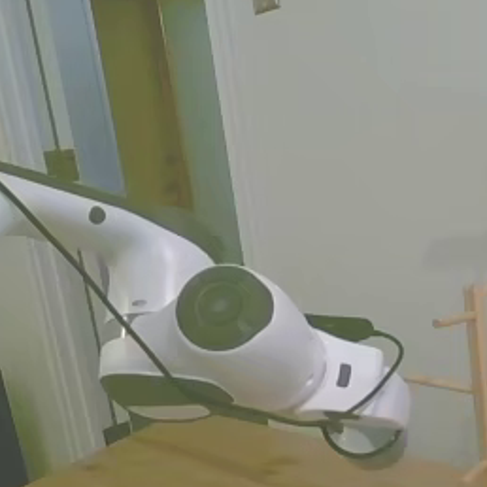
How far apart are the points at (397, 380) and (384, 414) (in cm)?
3.7
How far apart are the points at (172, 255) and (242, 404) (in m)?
0.20
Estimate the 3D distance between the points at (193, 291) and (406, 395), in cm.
25.9
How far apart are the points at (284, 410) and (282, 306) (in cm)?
12.2
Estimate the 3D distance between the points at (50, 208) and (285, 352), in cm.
20.4
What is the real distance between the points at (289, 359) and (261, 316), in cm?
5.3
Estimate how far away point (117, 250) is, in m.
0.61
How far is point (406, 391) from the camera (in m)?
0.70
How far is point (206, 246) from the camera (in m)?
0.63
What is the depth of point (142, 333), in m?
0.57
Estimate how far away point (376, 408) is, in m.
0.66
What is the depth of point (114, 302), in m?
0.60
